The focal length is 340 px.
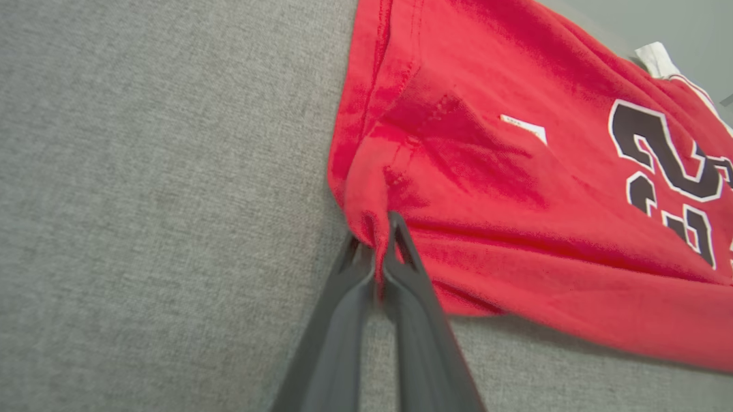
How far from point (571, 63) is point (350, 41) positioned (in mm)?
135

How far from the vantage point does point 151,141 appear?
3.95 inches

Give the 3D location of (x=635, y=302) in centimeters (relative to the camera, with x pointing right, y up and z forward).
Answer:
(11.5, -4.1, 13.9)

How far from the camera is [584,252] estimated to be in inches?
5.52

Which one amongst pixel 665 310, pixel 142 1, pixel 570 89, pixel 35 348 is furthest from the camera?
pixel 570 89

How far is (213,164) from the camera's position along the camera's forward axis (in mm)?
104

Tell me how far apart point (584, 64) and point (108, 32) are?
23.1 cm

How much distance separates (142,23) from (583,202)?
0.627 ft

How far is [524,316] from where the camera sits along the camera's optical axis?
0.407 ft

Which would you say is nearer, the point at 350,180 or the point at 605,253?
the point at 350,180

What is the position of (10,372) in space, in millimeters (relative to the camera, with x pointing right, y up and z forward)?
(-81, -38, 71)

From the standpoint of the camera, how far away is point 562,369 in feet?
0.407

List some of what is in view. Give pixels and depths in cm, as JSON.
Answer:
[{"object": "red cloth", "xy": [543, 194], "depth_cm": 14.1}]

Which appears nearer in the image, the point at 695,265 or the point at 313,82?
the point at 313,82

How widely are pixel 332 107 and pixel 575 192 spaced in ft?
0.377

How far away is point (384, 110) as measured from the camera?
130 mm

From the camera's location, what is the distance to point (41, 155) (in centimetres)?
8.8

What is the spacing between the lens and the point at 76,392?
0.242 ft
